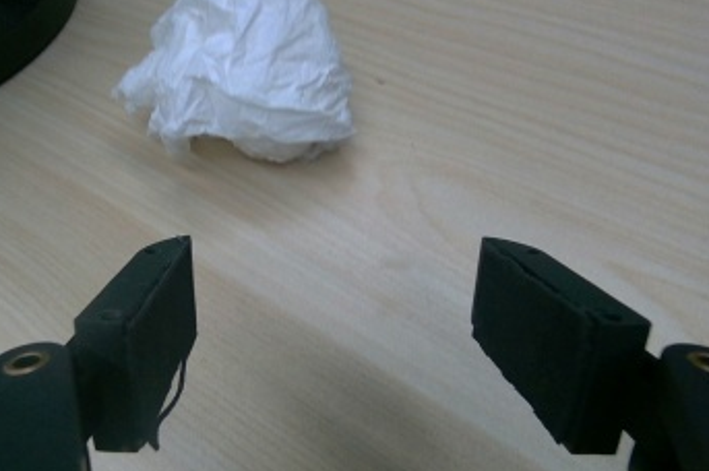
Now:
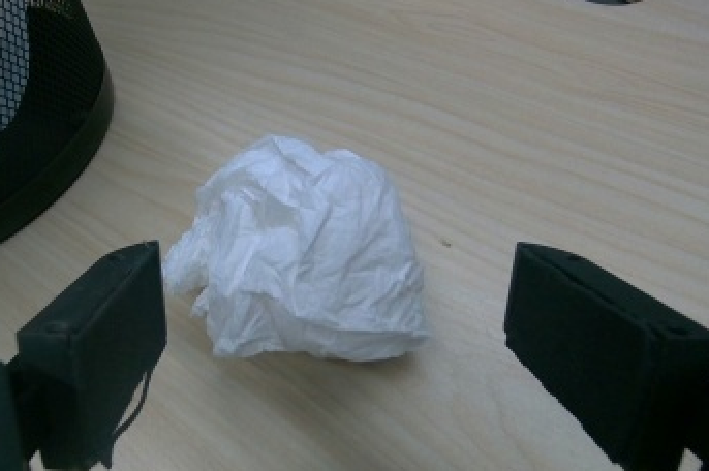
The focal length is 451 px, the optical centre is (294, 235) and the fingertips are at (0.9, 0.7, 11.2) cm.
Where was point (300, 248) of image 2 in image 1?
[234, 39]
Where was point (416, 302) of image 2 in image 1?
[342, 101]
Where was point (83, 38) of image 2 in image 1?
out of view
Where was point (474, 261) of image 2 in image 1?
[404, 93]
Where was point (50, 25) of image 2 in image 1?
out of view
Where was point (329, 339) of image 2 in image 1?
[261, 119]
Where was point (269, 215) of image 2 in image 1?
[211, 25]
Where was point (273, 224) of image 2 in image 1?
[214, 32]
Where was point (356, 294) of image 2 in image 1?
[284, 78]
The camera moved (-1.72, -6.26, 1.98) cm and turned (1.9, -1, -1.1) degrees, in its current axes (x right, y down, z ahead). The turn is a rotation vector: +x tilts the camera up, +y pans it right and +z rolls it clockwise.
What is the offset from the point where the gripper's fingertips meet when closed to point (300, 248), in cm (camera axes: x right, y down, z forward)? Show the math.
Same point in image 1: (234, 39)
Lens distortion: small
Without the rotation = (234, 39) rotated by (-1.9, 1, 1.1) degrees = (246, 56)
Disparity in y = 56 - 248 = -192 px
Pixels from centre = 56 - 235 = -179 px
Depth = (focal length · move down - pixels from centre · move ahead) / disparity = (451 · (-6.26) - (-179) · 1.98) / (-192) = (-2823.26 - (-354.42)) / (-192) = -2468.84 / (-192) = 12.9 cm
Right of the camera = (x - centre x) · depth / focal length = (300 - 294) · 12.9 / 451 = 0.2 cm
Down from the camera = (y - centre y) · depth / focal length = (248 - 235) · 12.9 / 451 = 0.4 cm
From the fingertips = (right, down, depth) - fingertips = (0.2, 0.4, 12.9) - (0.9, 0.7, 11.2) = (-0.7, -0.3, 1.7) cm
Would the fingertips close on that exact spot? no
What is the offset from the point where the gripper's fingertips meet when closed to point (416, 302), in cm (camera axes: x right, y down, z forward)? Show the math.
Same point in image 1: (342, 101)
Lens distortion: small
Without the rotation = (342, 101) rotated by (-1.9, 1, 1.1) degrees = (352, 118)
Disparity in y = 118 - 302 = -184 px
Pixels from centre = 118 - 235 = -117 px
Depth = (focal length · move down - pixels from centre · move ahead) / disparity = (451 · (-6.26) - (-117) · 1.98) / (-184) = (-2823.26 - (-231.66)) / (-184) = -2591.6 / (-184) = 14.1 cm
Right of the camera = (x - centre x) · depth / focal length = (416 - 294) · 14.1 / 451 = 3.8 cm
Down from the camera = (y - centre y) · depth / focal length = (302 - 235) · 14.1 / 451 = 2.1 cm
From the fingertips = (right, down, depth) - fingertips = (3.8, 2.1, 14.1) - (0.9, 0.7, 11.2) = (2.9, 1.4, 2.9) cm
Would the fingertips close on that exact spot? no
